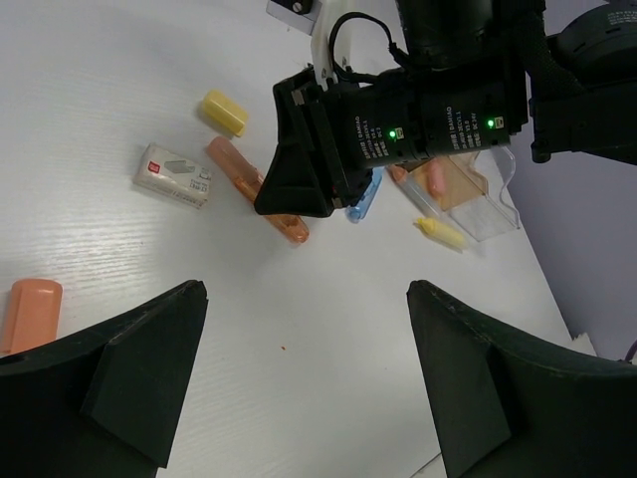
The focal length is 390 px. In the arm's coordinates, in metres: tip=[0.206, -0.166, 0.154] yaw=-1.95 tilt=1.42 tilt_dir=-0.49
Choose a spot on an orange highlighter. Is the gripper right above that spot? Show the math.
Orange highlighter: pixel (32, 319)
Going straight down, the gripper lands at: (174, 356)
Error right in the image ≈ -0.083 m
Error up in the image ≈ 0.006 m
Image right, in the arm's axes = (cos(yaw), sin(yaw)) = (cos(-1.95), sin(-1.95)) = (-0.370, -0.929)
Image up, in the arm's axes = (-sin(yaw), cos(yaw)) = (0.929, -0.370)
Move = error right · image right + error up · image up = -0.083 · (-0.370, -0.929) + 0.006 · (0.929, -0.370) = (0.036, 0.075) m
Goal = tip + move = (0.206, -0.166) + (0.036, 0.075) = (0.242, -0.091) m
Length of the move = √(0.036² + 0.075²) = 0.083 m
Lined up (within 0.02 m)? 0.083 ≥ 0.02, so no
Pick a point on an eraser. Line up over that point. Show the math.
Eraser: pixel (166, 173)
Going straight down, the gripper lands at: (174, 356)
Error right in the image ≈ -0.034 m
Error up in the image ≈ 0.123 m
Image right, in the arm's axes = (cos(yaw), sin(yaw)) = (cos(-1.95), sin(-1.95)) = (-0.370, -0.929)
Image up, in the arm's axes = (-sin(yaw), cos(yaw)) = (0.929, -0.370)
Move = error right · image right + error up · image up = -0.034 · (-0.370, -0.929) + 0.123 · (0.929, -0.370) = (0.127, -0.014) m
Goal = tip + move = (0.206, -0.166) + (0.127, -0.014) = (0.333, -0.180) m
Length of the move = √(0.127² + (-0.014)²) = 0.128 m
Lined up before the move (within 0.02 m)? 0.128 ≥ 0.02, so no
